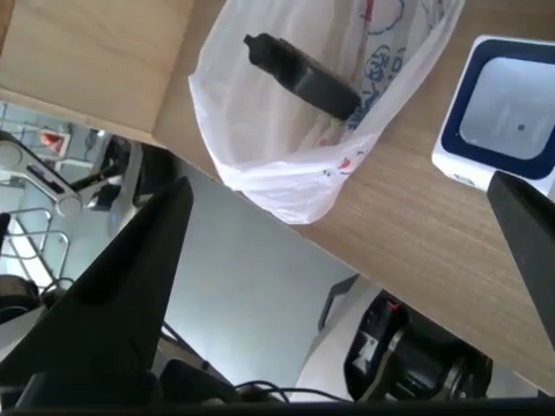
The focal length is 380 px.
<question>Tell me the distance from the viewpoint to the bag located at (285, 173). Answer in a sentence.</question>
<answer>Its depth is about 34.8 centimetres.</answer>
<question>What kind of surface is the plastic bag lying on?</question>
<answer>The bag is lying on a brown, wood-look countertop.</answer>
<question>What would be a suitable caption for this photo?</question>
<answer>A dark bottle-shaped item rests on a white plastic bag beside a white and navy square device.</answer>
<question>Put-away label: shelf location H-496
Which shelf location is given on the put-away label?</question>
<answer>The shelf location given is H-496.</answer>
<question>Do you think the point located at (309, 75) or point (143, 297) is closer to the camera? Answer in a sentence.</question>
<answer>That's point (143, 297).</answer>
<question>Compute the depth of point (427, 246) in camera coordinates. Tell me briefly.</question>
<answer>Estimated at 34.8 centimetres.</answer>
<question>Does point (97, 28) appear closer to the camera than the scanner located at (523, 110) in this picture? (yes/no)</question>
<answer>No.</answer>
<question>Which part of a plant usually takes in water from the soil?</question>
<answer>The roots usually take in water from the soil.</answer>
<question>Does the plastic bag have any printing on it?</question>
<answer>Yes, the plastic bag has blue and red printing on it.</answer>
